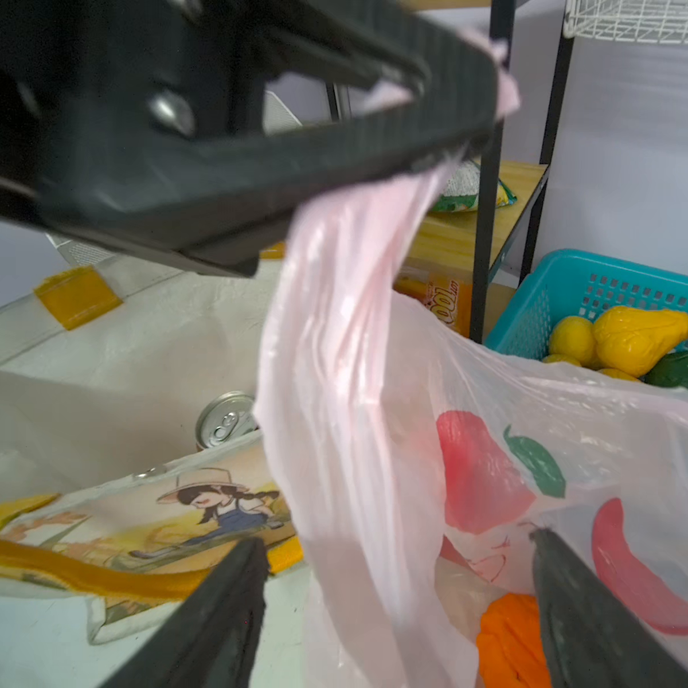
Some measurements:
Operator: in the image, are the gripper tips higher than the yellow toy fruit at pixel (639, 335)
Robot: No
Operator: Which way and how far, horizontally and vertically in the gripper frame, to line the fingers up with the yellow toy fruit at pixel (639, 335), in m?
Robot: 0.241 meters right; 0.082 meters down
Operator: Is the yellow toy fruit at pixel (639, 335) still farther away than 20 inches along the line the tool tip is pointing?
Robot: No
